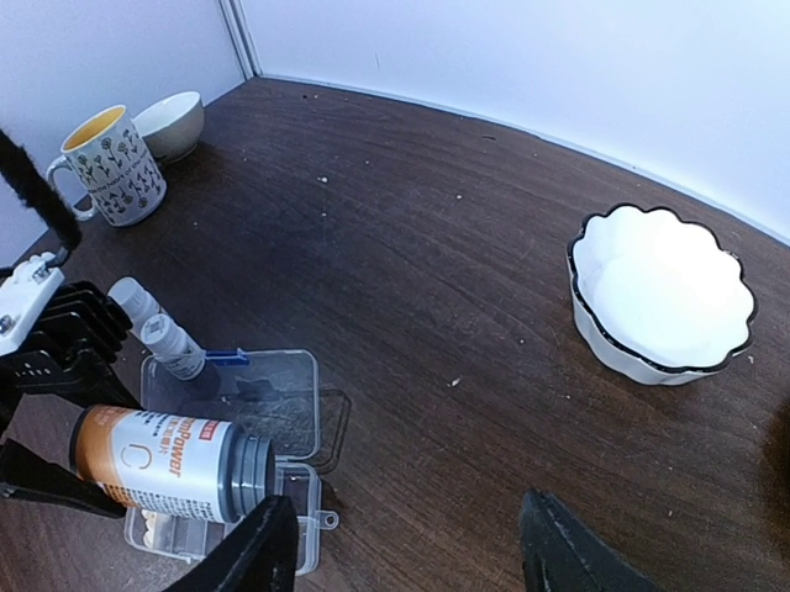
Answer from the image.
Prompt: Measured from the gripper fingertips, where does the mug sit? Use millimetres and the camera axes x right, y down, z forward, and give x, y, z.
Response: -305, -200, 246

